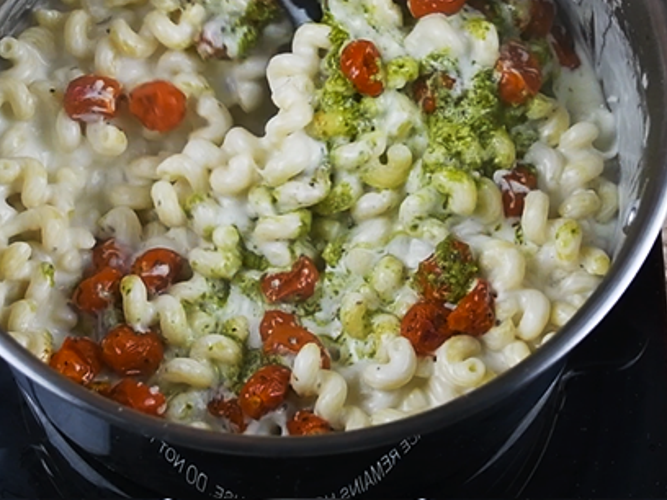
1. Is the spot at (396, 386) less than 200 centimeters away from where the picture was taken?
yes
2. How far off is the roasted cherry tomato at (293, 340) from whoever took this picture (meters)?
~0.822 meters
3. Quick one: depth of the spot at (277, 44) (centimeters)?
~91.4 centimeters
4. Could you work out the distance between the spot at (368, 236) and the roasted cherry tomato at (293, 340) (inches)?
~2.4 inches
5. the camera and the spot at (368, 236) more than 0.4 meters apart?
yes
